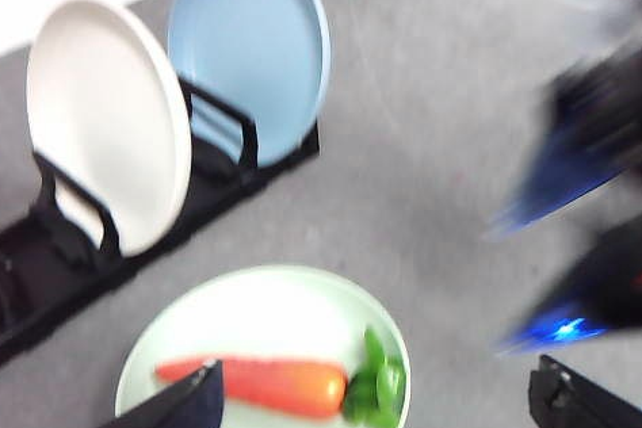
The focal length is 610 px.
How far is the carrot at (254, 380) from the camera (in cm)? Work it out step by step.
Actual size ≈ 14.1 cm
Edge pixels: (157, 367), (344, 393)
Apparent size = √((344 - 157)² + (393 - 367)²) = 189 px
Depth = focal length · actual size / apparent size = 610 · 14.1 / 189 = 45.5 cm
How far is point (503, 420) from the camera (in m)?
0.436
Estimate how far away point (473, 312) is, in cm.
49.7
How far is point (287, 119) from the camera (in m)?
0.566
